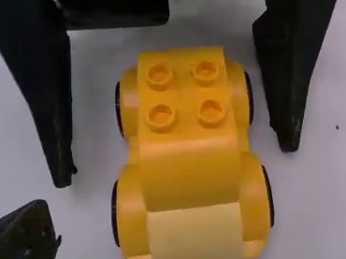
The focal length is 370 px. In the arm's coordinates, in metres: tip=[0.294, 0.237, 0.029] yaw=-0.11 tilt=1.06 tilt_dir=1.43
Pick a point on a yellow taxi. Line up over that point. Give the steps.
Yellow taxi: at (188, 166)
Going straight down, the gripper lands at: (225, 248)
Gap right in the picture ≈ -0.012 m
Gap up in the picture ≈ 0.021 m
Picture right, in the arm's axes = (cos(yaw), sin(yaw)) = (cos(-0.11), sin(-0.11)) = (0.994, -0.110)
Picture up, in the arm's axes = (-sin(yaw), cos(yaw)) = (0.110, 0.994)
Move = gap right × picture right + gap up × picture up = -0.012 × (0.994, -0.110) + 0.021 × (0.110, 0.994) = (-0.010, 0.022) m
Goal = tip + move = (0.294, 0.237) + (-0.010, 0.022) = (0.284, 0.259) m
Length of the move = √((-0.010)² + 0.022²) = 0.024 m
Lined up already (within 0.02 m)? 0.024 ≥ 0.02, so no
